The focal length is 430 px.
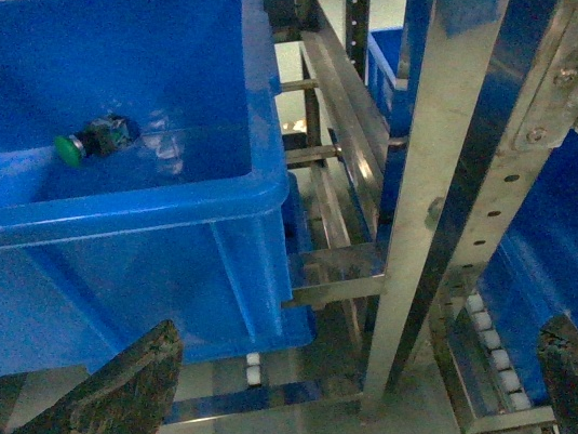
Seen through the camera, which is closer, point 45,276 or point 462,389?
point 45,276

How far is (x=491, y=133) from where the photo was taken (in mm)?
311

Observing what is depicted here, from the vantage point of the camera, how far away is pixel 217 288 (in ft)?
0.876

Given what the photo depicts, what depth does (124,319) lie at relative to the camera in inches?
11.13

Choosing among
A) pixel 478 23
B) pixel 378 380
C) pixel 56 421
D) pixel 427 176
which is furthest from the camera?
pixel 378 380

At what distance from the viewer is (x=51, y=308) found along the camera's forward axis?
0.261m

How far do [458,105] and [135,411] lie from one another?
239 millimetres

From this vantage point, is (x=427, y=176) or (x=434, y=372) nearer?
(x=427, y=176)

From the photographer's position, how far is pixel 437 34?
8.50 inches

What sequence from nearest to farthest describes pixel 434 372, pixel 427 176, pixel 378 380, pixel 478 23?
pixel 478 23, pixel 427 176, pixel 378 380, pixel 434 372

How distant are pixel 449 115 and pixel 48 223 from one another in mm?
222

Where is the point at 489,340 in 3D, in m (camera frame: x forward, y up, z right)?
(0.714, -0.213, 0.346)

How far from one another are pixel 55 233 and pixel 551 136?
0.324 metres

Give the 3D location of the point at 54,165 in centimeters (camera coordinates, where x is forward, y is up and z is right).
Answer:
(55.5, 6.3, -28.8)

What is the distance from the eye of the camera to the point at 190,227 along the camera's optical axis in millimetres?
226

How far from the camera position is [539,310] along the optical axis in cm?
58.9

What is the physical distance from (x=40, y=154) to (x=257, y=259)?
0.449m

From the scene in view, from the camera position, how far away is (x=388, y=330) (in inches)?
18.89

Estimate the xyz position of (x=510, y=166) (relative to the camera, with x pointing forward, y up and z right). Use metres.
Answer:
(0.333, 0.040, 0.175)

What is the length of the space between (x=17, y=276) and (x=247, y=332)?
5.64 inches

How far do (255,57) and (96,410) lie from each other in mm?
286

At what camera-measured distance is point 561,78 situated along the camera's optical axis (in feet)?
0.885

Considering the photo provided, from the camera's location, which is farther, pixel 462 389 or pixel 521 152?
pixel 462 389
